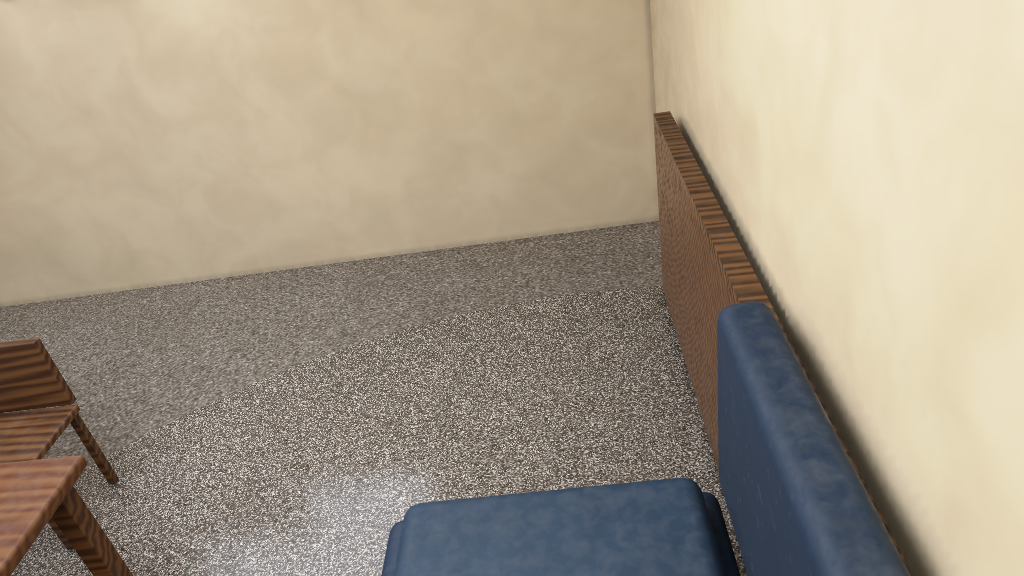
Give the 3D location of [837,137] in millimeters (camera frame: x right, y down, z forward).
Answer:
(675, -312, 1511)

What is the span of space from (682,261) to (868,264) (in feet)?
5.599

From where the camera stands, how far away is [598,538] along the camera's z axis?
203.1cm

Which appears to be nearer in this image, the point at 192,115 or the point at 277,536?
the point at 277,536

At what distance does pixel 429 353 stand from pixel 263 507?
1139mm

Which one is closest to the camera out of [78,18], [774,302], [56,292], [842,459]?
[842,459]

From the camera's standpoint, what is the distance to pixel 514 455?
10.205 ft

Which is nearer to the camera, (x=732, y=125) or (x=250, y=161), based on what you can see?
(x=732, y=125)

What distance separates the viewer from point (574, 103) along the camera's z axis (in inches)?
169.07

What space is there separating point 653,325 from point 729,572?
1.830 metres

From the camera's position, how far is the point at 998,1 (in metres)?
0.916

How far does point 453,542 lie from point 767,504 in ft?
3.028

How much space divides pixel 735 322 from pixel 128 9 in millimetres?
3852

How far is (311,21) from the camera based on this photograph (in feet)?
13.358

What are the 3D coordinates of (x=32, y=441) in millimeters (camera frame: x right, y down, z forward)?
(-1959, 627, 2974)

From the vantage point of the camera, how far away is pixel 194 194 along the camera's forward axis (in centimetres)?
464.4

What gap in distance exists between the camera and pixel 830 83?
1.512 m

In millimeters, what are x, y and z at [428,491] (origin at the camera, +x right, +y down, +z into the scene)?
(-346, 842, 3012)

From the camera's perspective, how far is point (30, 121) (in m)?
4.405

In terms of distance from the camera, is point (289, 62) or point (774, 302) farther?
point (289, 62)

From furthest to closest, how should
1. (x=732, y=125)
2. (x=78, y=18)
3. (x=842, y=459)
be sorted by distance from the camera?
(x=78, y=18), (x=732, y=125), (x=842, y=459)

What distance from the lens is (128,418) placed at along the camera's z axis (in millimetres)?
3769

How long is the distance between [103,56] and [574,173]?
283.1cm
